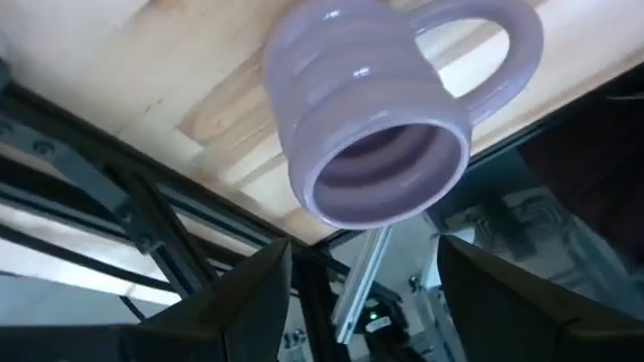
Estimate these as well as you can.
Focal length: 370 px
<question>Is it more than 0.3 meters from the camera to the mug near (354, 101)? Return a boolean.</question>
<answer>False</answer>
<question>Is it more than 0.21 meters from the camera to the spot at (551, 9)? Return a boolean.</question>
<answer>True</answer>
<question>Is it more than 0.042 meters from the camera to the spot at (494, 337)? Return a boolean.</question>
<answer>True</answer>
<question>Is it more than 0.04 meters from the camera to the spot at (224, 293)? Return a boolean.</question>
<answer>True</answer>
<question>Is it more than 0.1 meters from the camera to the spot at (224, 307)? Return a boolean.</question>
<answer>False</answer>
